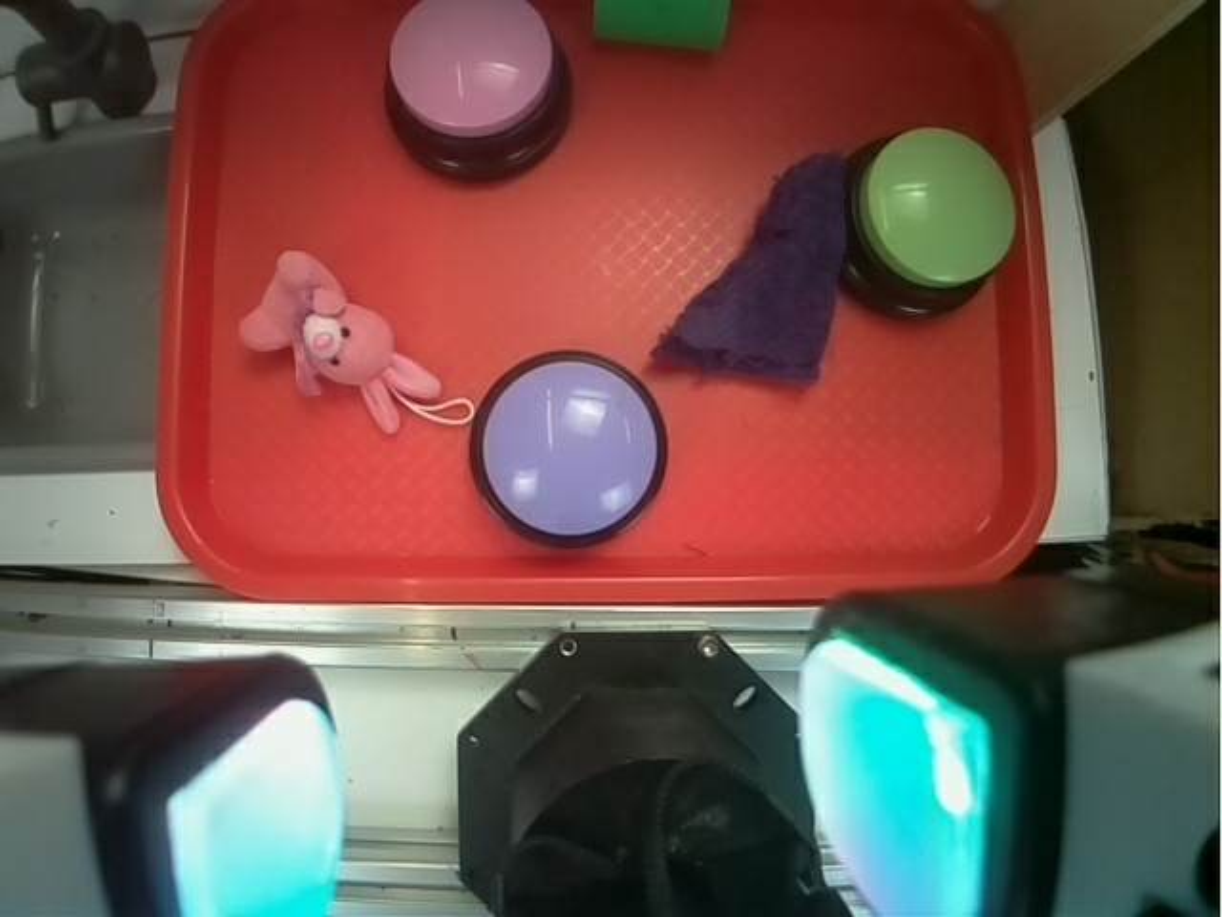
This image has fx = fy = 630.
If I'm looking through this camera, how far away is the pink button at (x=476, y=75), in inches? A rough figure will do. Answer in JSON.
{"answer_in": 10}
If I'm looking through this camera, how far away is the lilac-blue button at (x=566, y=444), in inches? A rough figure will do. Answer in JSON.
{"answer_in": 10}
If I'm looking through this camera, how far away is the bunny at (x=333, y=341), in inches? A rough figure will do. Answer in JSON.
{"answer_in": 10}
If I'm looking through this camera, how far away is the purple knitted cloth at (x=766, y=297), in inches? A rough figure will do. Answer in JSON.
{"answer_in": 11}
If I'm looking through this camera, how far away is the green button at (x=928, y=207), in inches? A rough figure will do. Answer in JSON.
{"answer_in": 11}
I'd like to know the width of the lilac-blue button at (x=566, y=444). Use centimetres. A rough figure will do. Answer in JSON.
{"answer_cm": 8}
